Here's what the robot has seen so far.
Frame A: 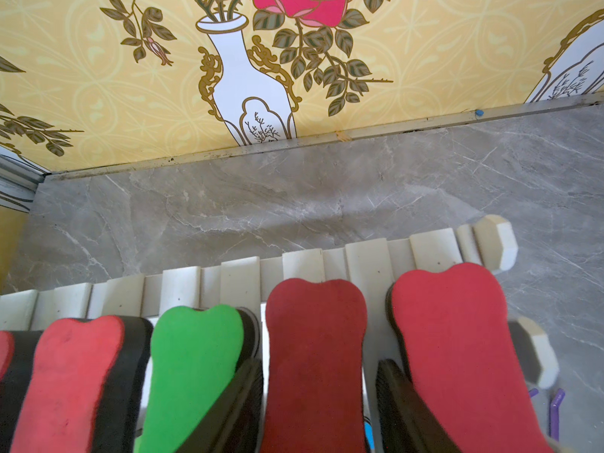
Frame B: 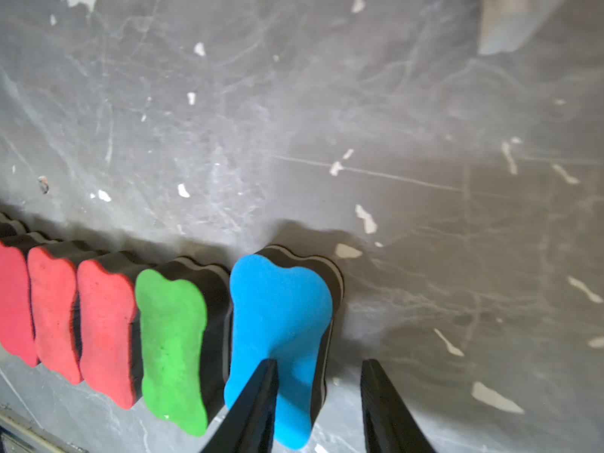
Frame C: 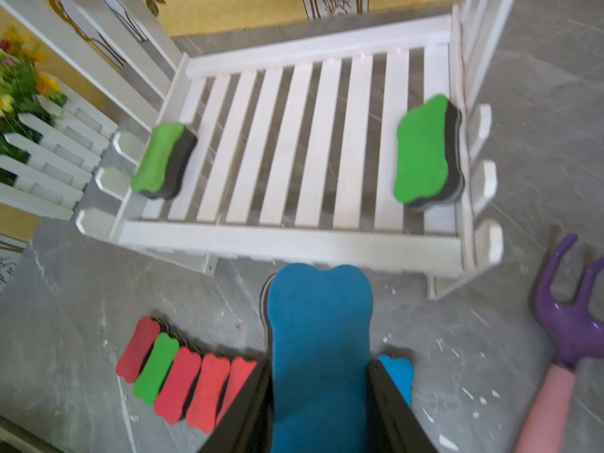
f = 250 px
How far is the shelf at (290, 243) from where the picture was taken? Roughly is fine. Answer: roughly 19 cm
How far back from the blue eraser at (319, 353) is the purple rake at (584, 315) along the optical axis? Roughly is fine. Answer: roughly 14 cm
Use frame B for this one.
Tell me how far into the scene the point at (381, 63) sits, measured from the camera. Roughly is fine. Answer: roughly 9 cm
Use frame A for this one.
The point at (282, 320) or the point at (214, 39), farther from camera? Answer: the point at (214, 39)
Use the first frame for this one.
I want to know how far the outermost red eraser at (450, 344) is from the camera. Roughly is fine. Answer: roughly 8 cm
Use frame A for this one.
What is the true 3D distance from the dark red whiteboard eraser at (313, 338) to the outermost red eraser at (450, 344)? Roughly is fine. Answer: roughly 5 cm
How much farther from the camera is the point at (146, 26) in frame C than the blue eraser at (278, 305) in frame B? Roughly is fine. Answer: 16 cm
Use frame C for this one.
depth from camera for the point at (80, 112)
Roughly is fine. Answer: roughly 49 cm
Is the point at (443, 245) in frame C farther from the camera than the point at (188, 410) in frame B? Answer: yes
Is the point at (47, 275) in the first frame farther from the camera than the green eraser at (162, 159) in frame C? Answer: yes
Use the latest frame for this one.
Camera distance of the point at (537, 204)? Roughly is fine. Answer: roughly 27 cm
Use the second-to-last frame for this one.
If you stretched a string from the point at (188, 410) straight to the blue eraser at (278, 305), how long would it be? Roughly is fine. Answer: roughly 7 cm
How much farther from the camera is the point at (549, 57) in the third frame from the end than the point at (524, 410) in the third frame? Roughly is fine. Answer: 16 cm
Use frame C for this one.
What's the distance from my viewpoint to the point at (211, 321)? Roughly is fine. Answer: roughly 34 cm
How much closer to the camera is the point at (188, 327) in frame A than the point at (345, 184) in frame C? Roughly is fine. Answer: 10 cm
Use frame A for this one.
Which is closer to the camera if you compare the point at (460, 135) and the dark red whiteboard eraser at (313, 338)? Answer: the dark red whiteboard eraser at (313, 338)
